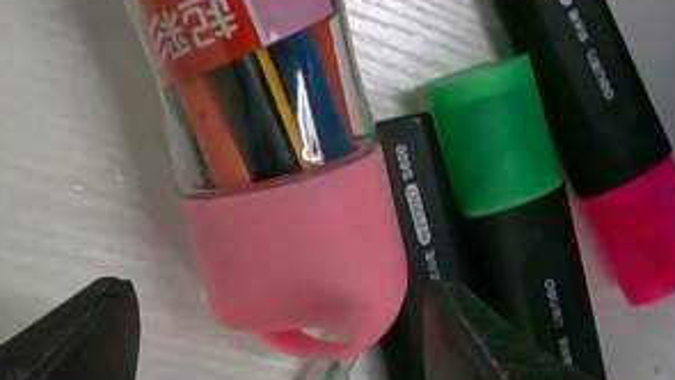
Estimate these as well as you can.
(1) What gripper opening do I need for the green cap at (x=497, y=143)? No need to be exact. Tell me briefly.
Solution: roughly 1 in
(2) I'd like the distance from the camera to the green cap at (x=497, y=143). No need to be exact. Answer in a sentence.
Solution: I'd estimate 8 in.
